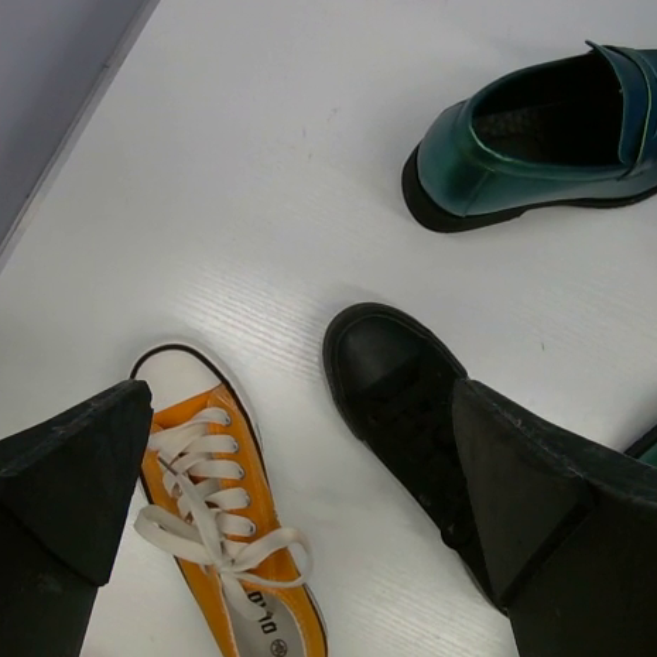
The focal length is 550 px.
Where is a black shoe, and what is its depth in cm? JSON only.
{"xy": [392, 372], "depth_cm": 36.0}
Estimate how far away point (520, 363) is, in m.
0.416
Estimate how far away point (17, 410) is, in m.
0.388
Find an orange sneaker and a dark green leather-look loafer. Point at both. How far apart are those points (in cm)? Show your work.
Orange sneaker: at (209, 516), depth ≈ 31.3 cm
Dark green leather-look loafer: at (598, 127), depth ≈ 37.6 cm
Offset across the image ≈ 35.2 cm
Depth offset = 37.6 - 31.3 = 6.3 cm
Total distance = √(offset across the image² + depth offset²) = √(35.2² + 6.3²) = 35.8 cm
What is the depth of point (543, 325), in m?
0.421
